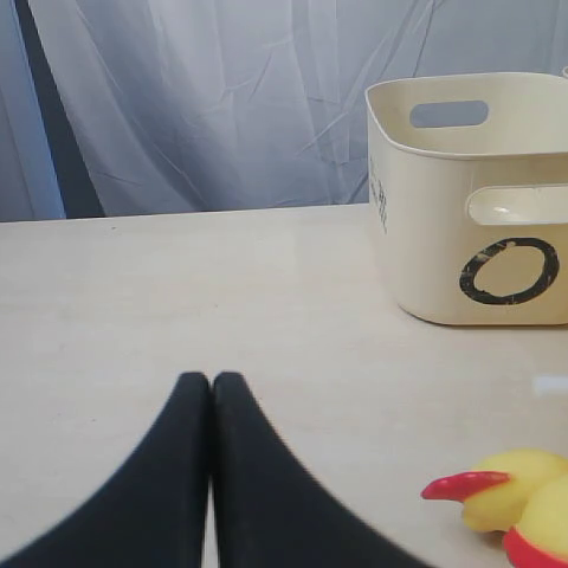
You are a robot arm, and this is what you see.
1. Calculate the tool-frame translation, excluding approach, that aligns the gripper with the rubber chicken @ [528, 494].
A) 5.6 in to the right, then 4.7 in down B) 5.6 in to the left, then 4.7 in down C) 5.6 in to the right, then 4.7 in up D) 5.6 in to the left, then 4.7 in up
A
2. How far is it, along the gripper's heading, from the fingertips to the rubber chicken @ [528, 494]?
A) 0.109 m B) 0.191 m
A
